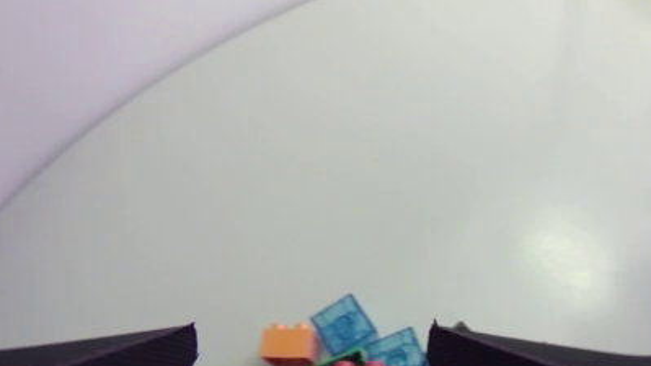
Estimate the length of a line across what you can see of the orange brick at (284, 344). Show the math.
Physical span ≈ 3.7 cm
Edge pixels: (258, 344), (317, 344)
Span in pixels = 317 - 258 = 59 px
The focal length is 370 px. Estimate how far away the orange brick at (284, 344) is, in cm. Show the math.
Distance from the camera = focal length · physical span / span in pixels = 370 · 3.7 / 59 = 23.2 cm
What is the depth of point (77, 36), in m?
0.43
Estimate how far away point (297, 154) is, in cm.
35.4
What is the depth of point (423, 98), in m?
0.35
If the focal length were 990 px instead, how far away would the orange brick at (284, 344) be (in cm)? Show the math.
Distance from the camera = focal length · physical span / span in pixels = 990 · 3.7 / 59 = 62.1 cm
